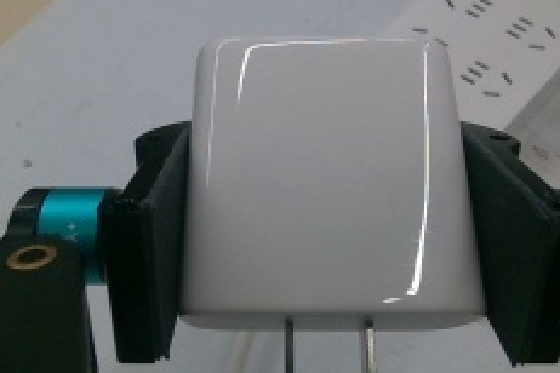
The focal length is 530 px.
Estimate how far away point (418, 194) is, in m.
0.092
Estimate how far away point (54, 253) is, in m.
0.072
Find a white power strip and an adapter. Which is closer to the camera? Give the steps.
White power strip: at (517, 13), depth ≈ 29.1 cm
Adapter: at (328, 228), depth ≈ 9.1 cm
Depths: 9.1 < 29.1
Answer: adapter
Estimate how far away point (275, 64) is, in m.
0.103
